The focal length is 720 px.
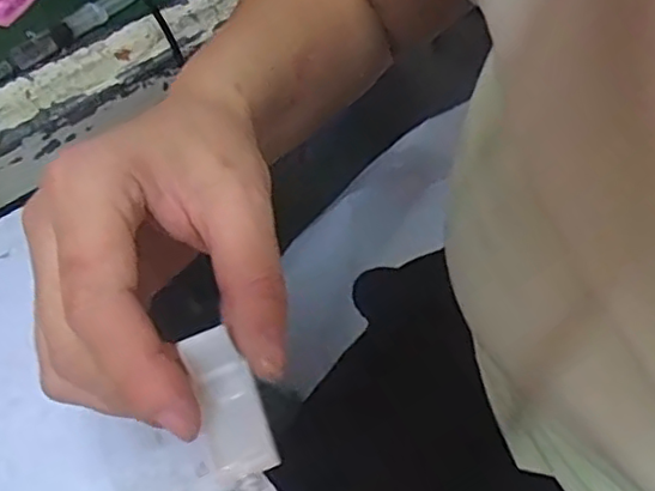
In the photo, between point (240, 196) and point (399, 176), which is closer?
point (240, 196)

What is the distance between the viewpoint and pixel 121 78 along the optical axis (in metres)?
0.441

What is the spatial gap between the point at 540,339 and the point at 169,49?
30.8cm

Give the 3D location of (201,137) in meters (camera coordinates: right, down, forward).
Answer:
(-0.041, -0.036, 0.234)

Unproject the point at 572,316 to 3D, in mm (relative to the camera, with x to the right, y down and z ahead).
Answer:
(81, 24, 251)

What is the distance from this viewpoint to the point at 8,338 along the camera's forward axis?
334 millimetres

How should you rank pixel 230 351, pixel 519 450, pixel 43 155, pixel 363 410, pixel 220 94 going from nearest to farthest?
pixel 230 351, pixel 220 94, pixel 519 450, pixel 43 155, pixel 363 410

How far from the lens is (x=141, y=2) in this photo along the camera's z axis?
50.0 centimetres

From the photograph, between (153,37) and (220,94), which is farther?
(153,37)

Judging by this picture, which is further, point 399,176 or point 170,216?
point 399,176

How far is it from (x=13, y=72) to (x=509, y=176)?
0.327 meters

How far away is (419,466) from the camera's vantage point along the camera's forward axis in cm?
50.9

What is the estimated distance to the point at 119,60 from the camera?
1.470 ft

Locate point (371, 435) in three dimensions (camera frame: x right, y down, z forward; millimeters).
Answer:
(31, 135, 517)

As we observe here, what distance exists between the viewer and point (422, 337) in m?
0.526

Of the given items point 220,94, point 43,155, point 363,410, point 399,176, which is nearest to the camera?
point 220,94

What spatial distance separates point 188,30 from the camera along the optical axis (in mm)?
476

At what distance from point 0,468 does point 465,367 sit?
0.330 metres

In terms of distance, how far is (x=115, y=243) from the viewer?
192mm

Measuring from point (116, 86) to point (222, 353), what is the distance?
287 millimetres

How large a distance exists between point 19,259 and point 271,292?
0.211m

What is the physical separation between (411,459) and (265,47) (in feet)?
1.053

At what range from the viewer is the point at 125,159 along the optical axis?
0.208 meters
